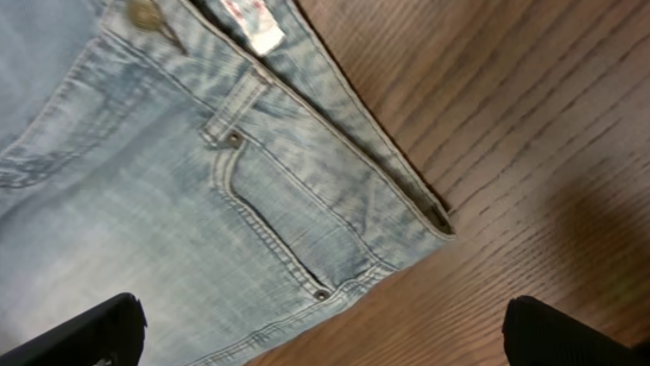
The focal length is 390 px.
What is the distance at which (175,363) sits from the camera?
1.113 feet

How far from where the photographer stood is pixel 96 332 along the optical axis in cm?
7.7

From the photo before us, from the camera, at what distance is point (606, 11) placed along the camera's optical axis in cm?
15.0

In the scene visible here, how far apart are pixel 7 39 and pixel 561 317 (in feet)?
0.998

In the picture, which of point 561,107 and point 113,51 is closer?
point 561,107

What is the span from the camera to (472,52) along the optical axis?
0.553 feet

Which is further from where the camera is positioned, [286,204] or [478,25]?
[286,204]

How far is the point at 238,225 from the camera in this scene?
0.242 metres

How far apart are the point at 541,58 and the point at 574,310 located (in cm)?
14.3

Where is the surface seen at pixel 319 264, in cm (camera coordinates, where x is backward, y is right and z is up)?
(-24.0, -0.4, -5.0)

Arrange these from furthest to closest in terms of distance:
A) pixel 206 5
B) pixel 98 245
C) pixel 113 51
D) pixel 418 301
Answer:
pixel 98 245 > pixel 418 301 > pixel 113 51 > pixel 206 5

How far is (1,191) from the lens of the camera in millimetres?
293

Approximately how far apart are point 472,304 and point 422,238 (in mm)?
69

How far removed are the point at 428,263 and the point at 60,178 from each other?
0.257 m

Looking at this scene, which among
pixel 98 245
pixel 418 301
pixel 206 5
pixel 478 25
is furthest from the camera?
pixel 98 245

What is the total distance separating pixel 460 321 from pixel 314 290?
93 millimetres

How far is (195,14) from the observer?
0.182 metres

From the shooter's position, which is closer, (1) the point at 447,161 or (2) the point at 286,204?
(1) the point at 447,161

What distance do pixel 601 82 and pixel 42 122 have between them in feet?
1.041

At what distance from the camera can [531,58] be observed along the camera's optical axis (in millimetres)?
164

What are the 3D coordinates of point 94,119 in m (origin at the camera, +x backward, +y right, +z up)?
(-0.238, -0.144, 0.040)

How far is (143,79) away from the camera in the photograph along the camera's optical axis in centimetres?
21.5

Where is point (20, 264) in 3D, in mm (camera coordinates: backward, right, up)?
(-331, -264, -70)
